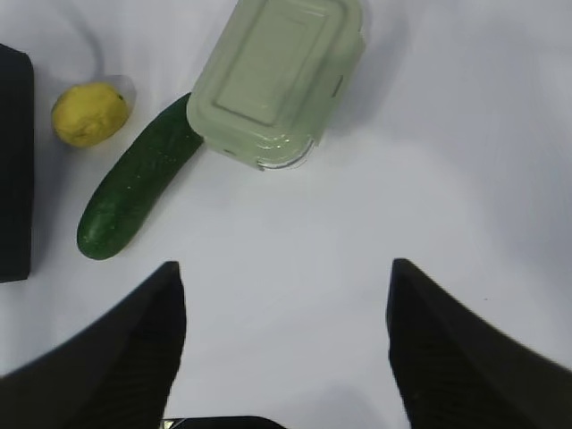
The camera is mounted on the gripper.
Query: How far forward of the tool tip is the lunch box at (277, 77), along the tool axis in m?
Result: 0.219
Query: Operator question: how far should I jog the arm left/right and up/down to center on the lunch box at (277, 77) in m? Use signs: + is right and up.
Result: 0.000, 0.023
